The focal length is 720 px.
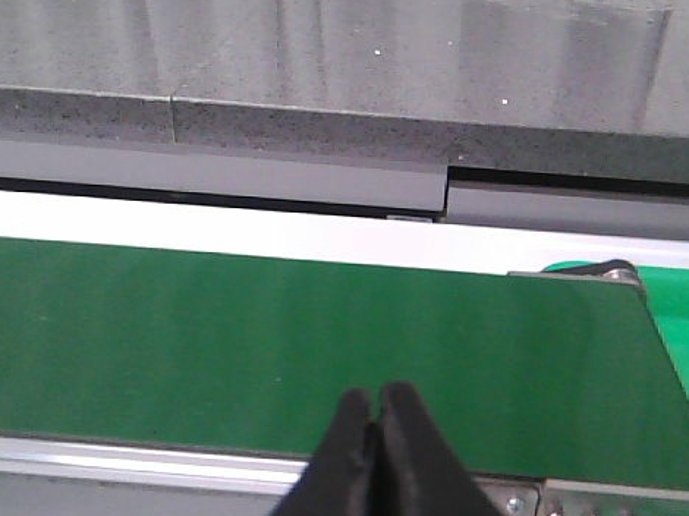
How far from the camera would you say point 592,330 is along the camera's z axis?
1.231 ft

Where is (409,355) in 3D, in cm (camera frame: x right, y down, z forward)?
(3.3, 4.9, 35.9)

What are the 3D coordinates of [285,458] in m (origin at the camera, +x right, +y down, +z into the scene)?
(-0.025, 0.084, 0.306)

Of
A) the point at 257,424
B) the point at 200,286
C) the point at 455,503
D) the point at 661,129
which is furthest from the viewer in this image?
the point at 661,129

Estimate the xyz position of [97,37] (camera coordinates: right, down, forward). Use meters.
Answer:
(-0.238, -0.213, 0.709)

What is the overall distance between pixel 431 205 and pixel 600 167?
142mm

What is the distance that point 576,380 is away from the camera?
1.123 feet

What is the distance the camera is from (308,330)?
0.38 meters

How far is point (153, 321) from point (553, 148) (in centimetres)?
34.6

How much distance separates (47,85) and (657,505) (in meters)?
0.54

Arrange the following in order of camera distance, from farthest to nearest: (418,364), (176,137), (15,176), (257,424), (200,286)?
1. (15,176)
2. (176,137)
3. (200,286)
4. (418,364)
5. (257,424)

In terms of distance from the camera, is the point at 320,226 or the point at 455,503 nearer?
the point at 455,503

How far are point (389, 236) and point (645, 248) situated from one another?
21.4cm

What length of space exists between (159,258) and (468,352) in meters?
0.19

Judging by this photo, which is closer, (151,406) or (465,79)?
(151,406)

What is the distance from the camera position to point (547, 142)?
1.852ft

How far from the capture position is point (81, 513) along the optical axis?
0.37m

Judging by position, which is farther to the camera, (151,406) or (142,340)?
(142,340)

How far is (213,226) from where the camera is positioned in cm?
60.4

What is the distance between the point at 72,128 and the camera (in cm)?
61.4

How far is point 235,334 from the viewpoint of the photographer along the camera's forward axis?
373mm

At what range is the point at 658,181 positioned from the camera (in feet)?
1.85

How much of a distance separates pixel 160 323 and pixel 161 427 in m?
0.08
